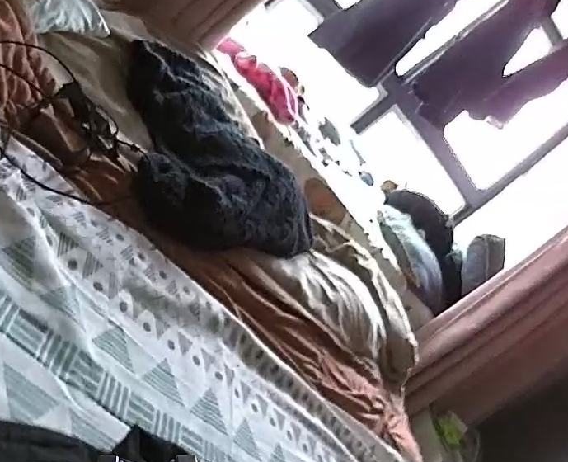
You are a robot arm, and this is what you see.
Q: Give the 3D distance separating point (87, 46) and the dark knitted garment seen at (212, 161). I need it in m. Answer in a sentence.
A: The segment joining point (87, 46) and the dark knitted garment seen at (212, 161) has a length of 0.356 m.
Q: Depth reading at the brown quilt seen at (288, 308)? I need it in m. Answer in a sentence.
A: The brown quilt seen at (288, 308) sits 1.037 m from the camera.
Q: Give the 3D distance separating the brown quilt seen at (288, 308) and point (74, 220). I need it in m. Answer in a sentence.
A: From the brown quilt seen at (288, 308) to point (74, 220) it is 0.507 m.
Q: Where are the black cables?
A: The black cables are lying on the bed next to the dark garment.
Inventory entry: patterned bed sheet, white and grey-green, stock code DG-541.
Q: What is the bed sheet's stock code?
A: The bed sheet's stock code is DG-541.
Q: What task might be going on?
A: Possibly tidying the bed
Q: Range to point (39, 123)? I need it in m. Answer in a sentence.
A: Relative to the camera, point (39, 123) sits at a depth of 0.742 m.
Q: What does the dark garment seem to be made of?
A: It seems to be made of a soft, textured fabric.
